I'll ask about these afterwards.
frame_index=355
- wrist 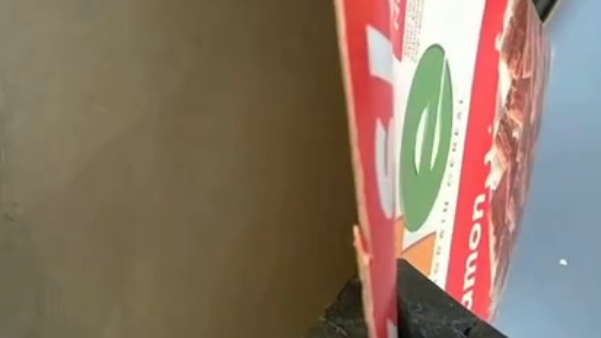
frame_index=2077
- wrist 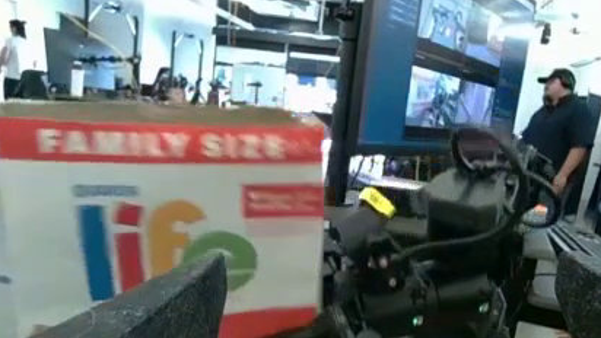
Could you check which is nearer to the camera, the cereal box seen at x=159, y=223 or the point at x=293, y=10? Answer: cereal box seen at x=159, y=223
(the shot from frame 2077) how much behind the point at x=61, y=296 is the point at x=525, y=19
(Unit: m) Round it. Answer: 0.85
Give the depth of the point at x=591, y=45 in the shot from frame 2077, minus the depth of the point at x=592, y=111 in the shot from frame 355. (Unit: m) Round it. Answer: 4.49
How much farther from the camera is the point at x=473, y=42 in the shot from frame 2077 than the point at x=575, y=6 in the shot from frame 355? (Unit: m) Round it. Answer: 0.60
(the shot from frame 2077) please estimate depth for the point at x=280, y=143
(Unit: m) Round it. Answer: 0.32
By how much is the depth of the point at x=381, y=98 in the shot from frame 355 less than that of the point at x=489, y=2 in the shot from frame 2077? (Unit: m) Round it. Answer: 0.97
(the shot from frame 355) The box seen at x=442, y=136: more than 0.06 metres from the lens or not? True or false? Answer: true
